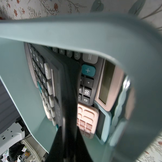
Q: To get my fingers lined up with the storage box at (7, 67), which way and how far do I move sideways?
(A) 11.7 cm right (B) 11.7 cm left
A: B
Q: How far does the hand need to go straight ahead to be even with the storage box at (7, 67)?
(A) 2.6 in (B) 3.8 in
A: B
